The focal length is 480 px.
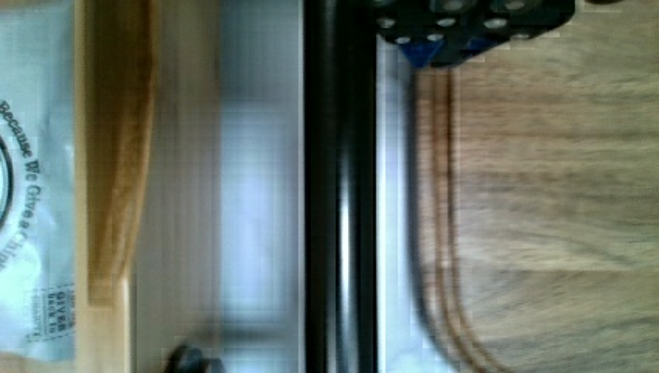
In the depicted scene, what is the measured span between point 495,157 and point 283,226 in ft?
0.318

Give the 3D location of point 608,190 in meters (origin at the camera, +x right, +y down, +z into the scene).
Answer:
(0.118, 0.004, 0.209)

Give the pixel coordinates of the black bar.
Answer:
(338, 193)

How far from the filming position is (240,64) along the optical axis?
21.2 centimetres

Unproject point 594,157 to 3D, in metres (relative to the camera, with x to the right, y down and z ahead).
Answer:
(0.112, -0.010, 0.209)

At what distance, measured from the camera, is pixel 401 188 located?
20.7 centimetres

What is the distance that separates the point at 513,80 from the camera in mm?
209

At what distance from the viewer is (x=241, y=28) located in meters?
0.212

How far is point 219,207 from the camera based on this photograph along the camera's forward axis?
207mm

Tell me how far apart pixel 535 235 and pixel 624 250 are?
0.129ft

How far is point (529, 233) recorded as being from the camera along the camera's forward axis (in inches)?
8.19

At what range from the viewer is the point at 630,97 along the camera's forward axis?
0.688ft

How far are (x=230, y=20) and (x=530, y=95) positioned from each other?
0.443 feet

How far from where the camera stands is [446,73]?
0.208 metres

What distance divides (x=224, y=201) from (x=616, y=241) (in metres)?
0.172
